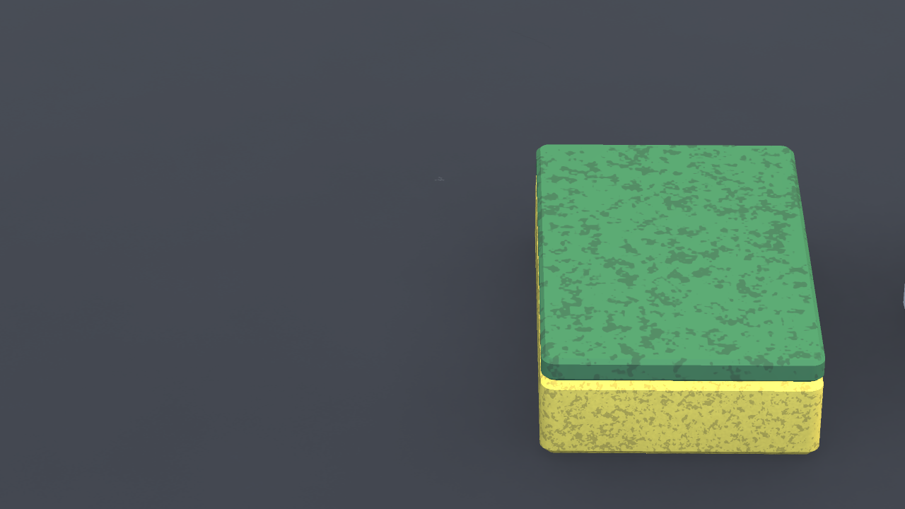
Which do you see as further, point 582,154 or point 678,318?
point 582,154

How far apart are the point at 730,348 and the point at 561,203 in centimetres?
7.5

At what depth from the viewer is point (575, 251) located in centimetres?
81.6

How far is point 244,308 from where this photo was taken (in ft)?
2.770

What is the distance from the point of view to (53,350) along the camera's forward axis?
0.828 m

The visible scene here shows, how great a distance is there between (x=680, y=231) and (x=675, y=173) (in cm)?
2.8

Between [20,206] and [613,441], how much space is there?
0.618 ft

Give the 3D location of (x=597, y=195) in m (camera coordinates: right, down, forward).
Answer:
(0.036, -0.015, 0.838)

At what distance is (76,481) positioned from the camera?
78.1 cm

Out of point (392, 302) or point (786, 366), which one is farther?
point (392, 302)

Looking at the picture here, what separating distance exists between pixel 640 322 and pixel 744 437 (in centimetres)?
3.6

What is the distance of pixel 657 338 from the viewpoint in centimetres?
78.4

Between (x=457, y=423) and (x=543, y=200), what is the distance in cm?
6.7

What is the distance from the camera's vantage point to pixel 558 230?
824 millimetres

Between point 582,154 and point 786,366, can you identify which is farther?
point 582,154

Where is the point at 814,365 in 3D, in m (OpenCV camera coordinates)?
(0.083, 0.025, 0.776)

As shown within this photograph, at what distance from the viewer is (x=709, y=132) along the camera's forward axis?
920mm

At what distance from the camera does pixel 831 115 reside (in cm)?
92.8

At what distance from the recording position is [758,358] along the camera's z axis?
77.6 centimetres

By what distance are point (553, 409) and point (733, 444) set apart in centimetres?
4.3

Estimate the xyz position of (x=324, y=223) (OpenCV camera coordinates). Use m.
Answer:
(-0.033, -0.008, 0.879)
